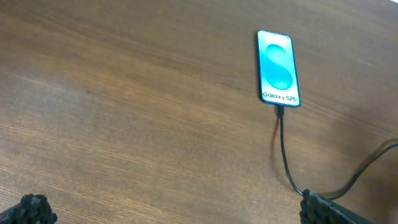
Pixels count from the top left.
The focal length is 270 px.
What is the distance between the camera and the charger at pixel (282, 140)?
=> 453 millimetres
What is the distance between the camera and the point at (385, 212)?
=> 456 millimetres
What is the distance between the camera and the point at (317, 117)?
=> 495 millimetres
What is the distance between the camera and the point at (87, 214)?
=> 321 millimetres
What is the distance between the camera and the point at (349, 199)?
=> 445 millimetres
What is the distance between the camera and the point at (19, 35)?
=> 386 millimetres
